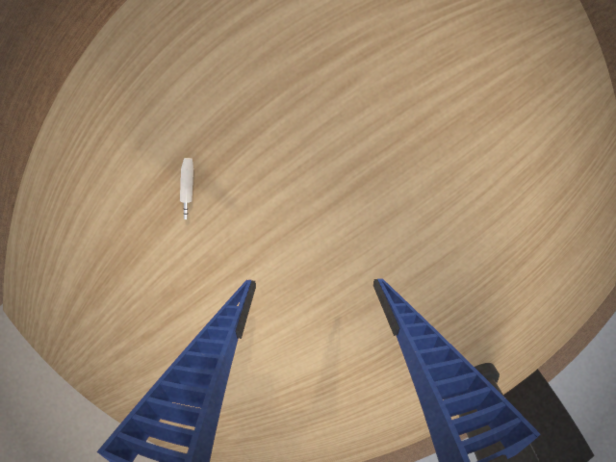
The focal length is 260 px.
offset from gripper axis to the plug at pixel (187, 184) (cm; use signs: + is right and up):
[-8, +5]
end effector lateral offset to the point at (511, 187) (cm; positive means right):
+17
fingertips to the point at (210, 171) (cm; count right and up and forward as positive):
[-7, +5, +6]
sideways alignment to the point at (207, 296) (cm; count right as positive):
-9
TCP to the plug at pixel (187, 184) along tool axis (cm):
5
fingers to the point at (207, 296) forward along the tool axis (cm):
6
